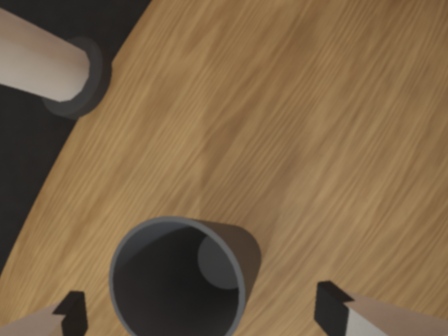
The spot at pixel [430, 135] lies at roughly 239mm from the camera.
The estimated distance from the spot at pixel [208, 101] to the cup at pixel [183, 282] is 153mm.
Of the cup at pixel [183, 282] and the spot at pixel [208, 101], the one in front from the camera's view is the cup at pixel [183, 282].
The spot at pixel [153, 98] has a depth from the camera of 311mm.
